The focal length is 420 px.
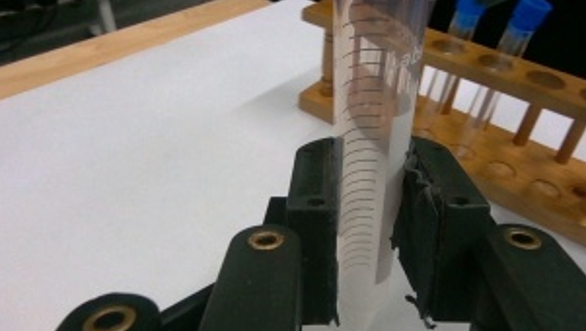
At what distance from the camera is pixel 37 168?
0.966ft

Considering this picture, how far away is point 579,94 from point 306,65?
0.25m

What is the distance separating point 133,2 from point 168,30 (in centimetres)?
176.4

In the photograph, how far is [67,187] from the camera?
0.28 m

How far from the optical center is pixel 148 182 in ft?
0.94

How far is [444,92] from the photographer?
0.31 metres

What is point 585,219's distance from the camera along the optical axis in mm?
246

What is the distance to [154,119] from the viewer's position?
338 mm

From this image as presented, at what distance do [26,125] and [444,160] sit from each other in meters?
0.34

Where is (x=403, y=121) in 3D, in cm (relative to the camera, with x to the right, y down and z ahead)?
(1.9, -0.8, 7.2)

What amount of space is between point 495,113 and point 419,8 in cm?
33.1

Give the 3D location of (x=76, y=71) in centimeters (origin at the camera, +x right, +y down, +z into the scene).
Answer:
(-20.9, -9.2, 42.8)

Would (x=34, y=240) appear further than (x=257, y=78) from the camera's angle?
No

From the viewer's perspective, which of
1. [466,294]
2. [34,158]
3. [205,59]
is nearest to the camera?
[466,294]

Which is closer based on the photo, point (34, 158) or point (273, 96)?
point (34, 158)

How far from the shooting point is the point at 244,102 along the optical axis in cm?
36.0

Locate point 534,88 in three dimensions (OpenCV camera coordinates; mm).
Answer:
(135, -43, 224)

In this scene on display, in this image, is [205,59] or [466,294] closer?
[466,294]

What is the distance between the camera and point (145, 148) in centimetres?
31.1

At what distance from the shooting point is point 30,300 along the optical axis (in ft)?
0.73

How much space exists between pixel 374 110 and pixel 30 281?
230 mm

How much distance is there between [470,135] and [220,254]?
0.19 meters

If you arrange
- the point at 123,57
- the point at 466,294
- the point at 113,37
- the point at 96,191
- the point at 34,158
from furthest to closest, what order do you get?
the point at 113,37 → the point at 123,57 → the point at 34,158 → the point at 96,191 → the point at 466,294
